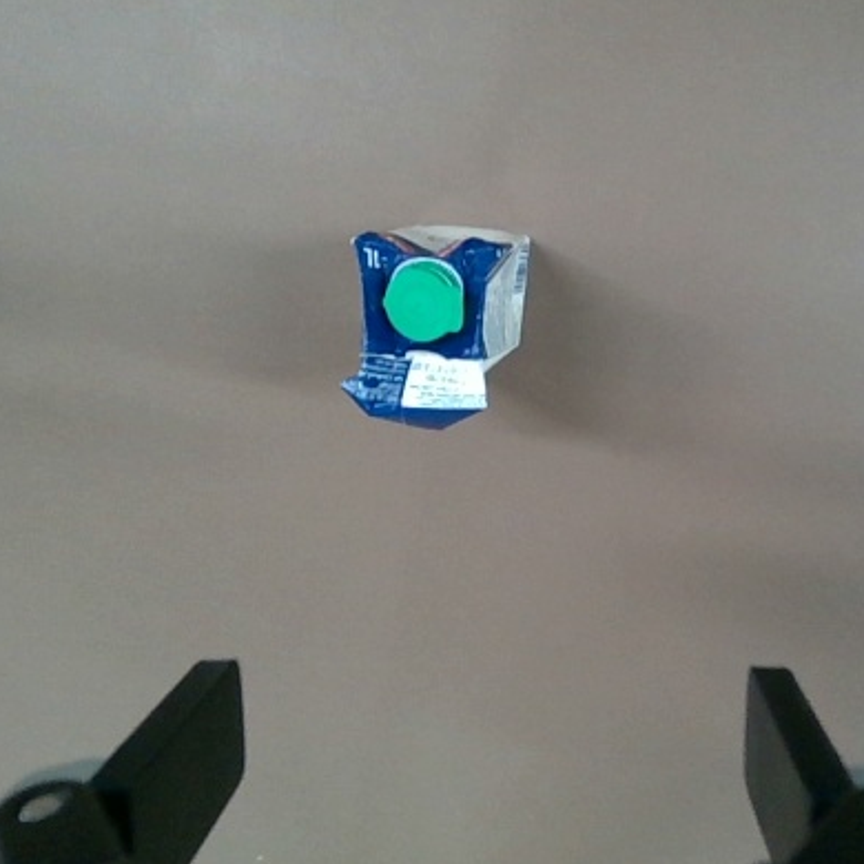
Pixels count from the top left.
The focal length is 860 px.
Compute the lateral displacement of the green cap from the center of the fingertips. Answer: Left by 4.2 centimetres.
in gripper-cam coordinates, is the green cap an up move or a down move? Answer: Up.
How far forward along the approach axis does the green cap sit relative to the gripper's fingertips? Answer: 19.2 centimetres.
